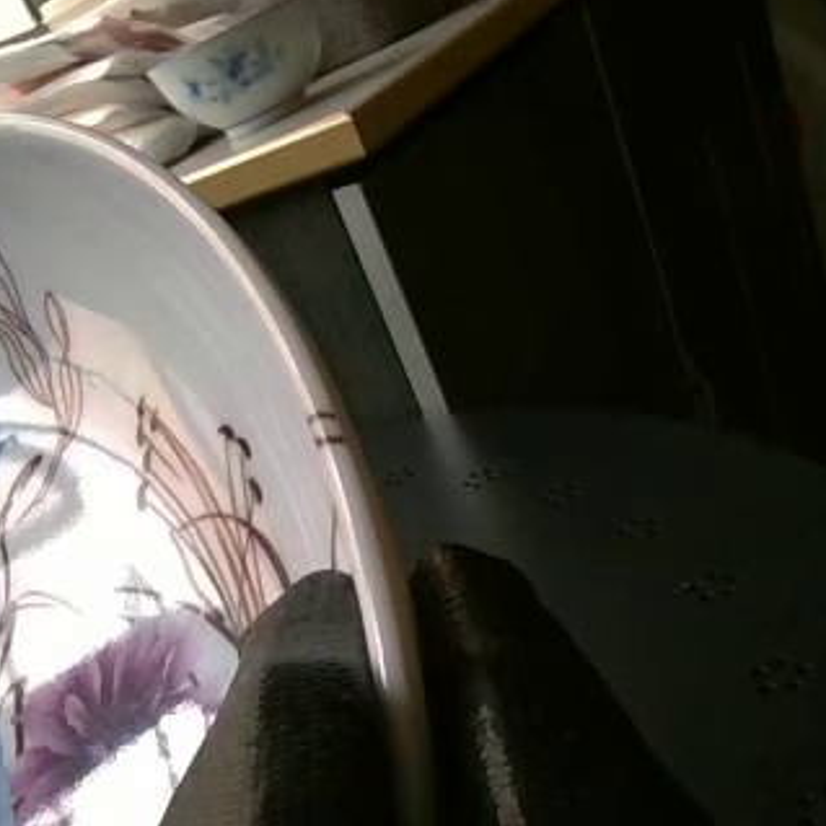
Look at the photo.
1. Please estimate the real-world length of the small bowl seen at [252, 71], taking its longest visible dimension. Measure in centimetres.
Around 9.7 centimetres long.
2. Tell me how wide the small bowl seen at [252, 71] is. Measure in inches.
I'd say 2.1 inches.
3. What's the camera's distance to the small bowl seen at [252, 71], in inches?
I'd say 24.3 inches.
